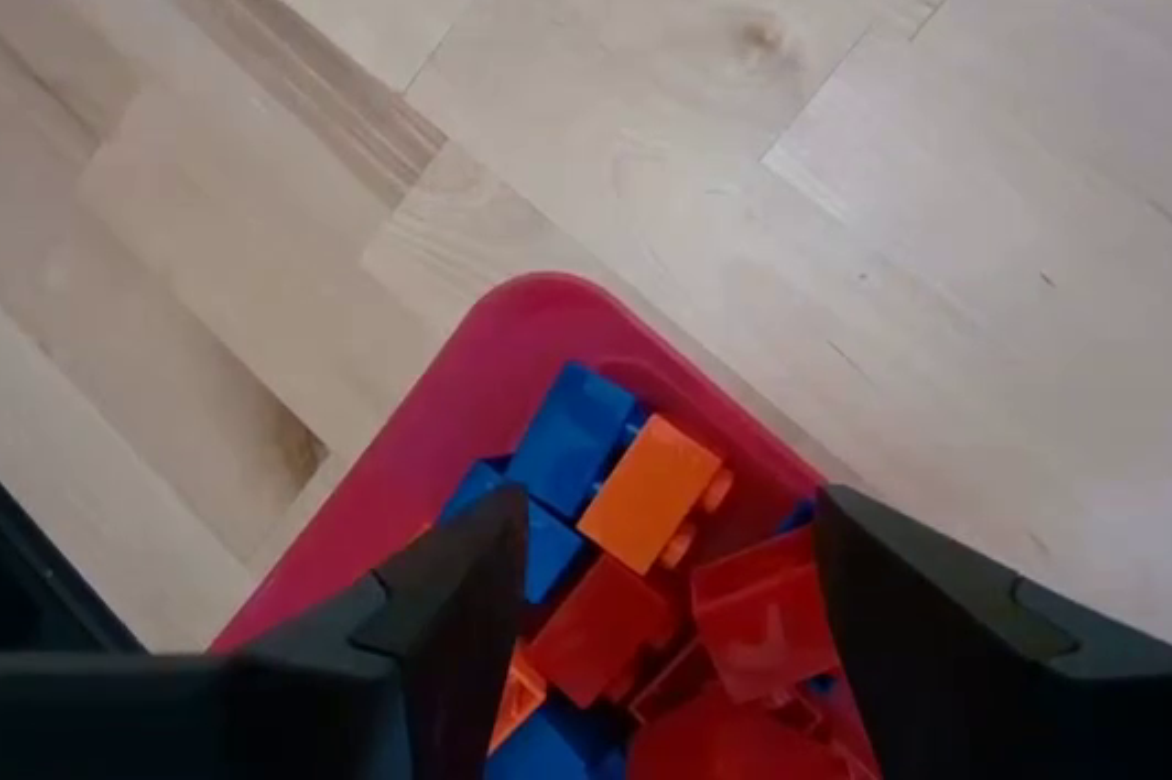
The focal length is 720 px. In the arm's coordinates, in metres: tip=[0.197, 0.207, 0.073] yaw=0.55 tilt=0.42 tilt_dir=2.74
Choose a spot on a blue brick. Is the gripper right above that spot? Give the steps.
Blue brick: at (587, 419)
Where the gripper would land: (705, 471)
Error right in the image: about -0.026 m
Error up in the image: about 0.011 m
Image right, in the arm's axes = (cos(yaw), sin(yaw)) = (cos(0.55), sin(0.55)) = (0.853, 0.523)
Image up, in the arm's axes = (-sin(yaw), cos(yaw)) = (-0.523, 0.853)
Move = error right * image right + error up * image up = -0.026 * (0.853, 0.523) + 0.011 * (-0.523, 0.853) = (-0.028, -0.004) m
New position = tip + move = (0.197, 0.207) + (-0.028, -0.004) = (0.169, 0.203) m
Distance to move = sqrt((-0.028)^2 + (-0.004)^2) = 0.028 m
Lined up (within 0.02 m)? 0.028 >= 0.02, so no
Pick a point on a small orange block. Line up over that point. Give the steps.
Small orange block: at (655, 485)
Where the gripper would land: (705, 471)
Error right in the image: about -0.010 m
Error up in the image: about -0.003 m
Image right, in the arm's axes = (cos(yaw), sin(yaw)) = (cos(0.55), sin(0.55)) = (0.853, 0.523)
Image up, in the arm's axes = (-sin(yaw), cos(yaw)) = (-0.523, 0.853)
Move = error right * image right + error up * image up = -0.010 * (0.853, 0.523) + (-0.003) * (-0.523, 0.853) = (-0.007, -0.008) m
New position = tip + move = (0.197, 0.207) + (-0.007, -0.008) = (0.190, 0.199) m
Distance to move = sqrt((-0.007)^2 + (-0.008)^2) = 0.011 m
Already lined up (within 0.02 m)? 0.011 < 0.02, so yes
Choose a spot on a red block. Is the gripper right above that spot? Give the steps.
Red block: at (611, 622)
Where the gripper would land: (705, 471)
Error right in the image: about -0.021 m
Error up in the image: about -0.034 m
Image right, in the arm's axes = (cos(yaw), sin(yaw)) = (cos(0.55), sin(0.55)) = (0.853, 0.523)
Image up, in the arm's axes = (-sin(yaw), cos(yaw)) = (-0.523, 0.853)
Move = error right * image right + error up * image up = -0.021 * (0.853, 0.523) + (-0.034) * (-0.523, 0.853) = (0.000, -0.040) m
New position = tip + move = (0.197, 0.207) + (0.000, -0.040) = (0.197, 0.167) m
Distance to move = sqrt(0.000^2 + (-0.040)^2) = 0.040 m
Lined up (within 0.02 m)? 0.040 >= 0.02, so no
